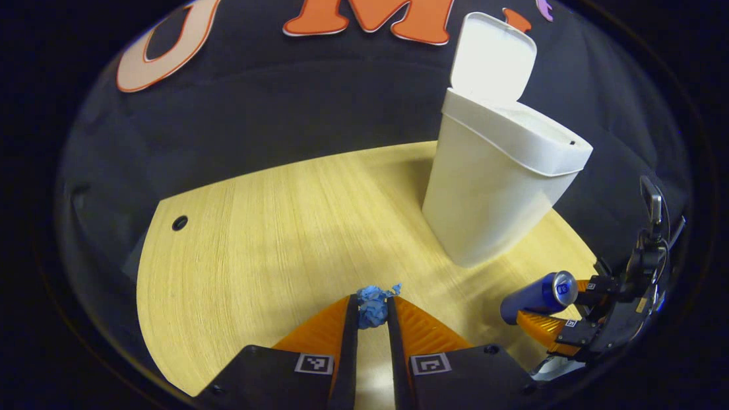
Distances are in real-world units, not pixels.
the spot at <402, 170> to the spot at <266, 82> dist:
13.5 in
more distant of the spot at <253, 329> / the spot at <311, 257>:
the spot at <311, 257>
the spot at <266, 82> behind the spot at <463, 59> (depth):
4.3 in
